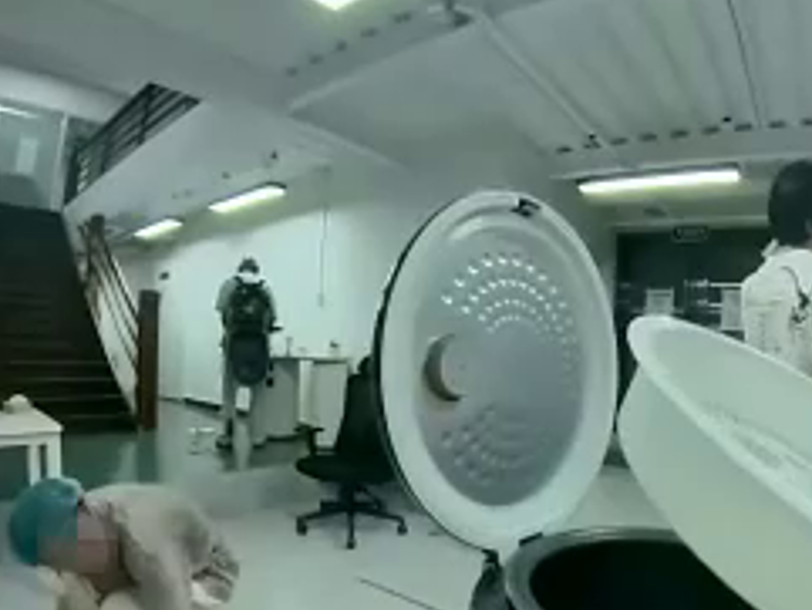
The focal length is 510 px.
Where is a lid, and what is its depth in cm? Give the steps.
Pixel: (493, 318)
Edge pixels: (495, 190), (495, 551)
Apparent span = 551 - 190 = 361 px
True span ≈ 25.8 cm
Distance from the camera = focal length × true span / apparent span = 510 × 25.8 / 361 = 36.4 cm
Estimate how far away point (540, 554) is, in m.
0.349
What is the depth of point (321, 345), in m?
4.448
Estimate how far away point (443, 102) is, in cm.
325.7
